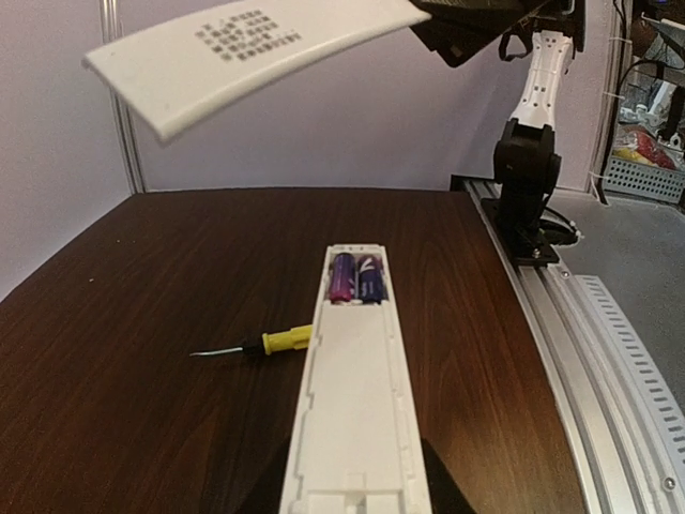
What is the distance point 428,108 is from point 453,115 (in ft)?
0.157

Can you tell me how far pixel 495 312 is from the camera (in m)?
0.348

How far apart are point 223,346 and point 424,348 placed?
18.3 cm

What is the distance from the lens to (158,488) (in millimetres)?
190

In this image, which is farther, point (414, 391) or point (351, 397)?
point (414, 391)

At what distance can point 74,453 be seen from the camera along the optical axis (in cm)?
20.0

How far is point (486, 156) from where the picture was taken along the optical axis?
645mm

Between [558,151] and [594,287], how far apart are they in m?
0.379

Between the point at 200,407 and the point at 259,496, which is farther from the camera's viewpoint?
the point at 200,407

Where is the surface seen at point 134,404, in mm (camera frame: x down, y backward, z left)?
(114, -250, 182)

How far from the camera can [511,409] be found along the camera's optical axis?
0.811 ft

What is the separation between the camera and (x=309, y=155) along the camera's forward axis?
68.7 cm

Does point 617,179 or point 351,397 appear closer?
point 351,397

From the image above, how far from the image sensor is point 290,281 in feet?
1.317

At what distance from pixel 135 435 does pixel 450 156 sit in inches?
25.87

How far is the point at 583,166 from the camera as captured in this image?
62.3cm

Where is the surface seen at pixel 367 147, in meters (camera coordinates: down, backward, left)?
(-0.230, -0.666, -0.030)
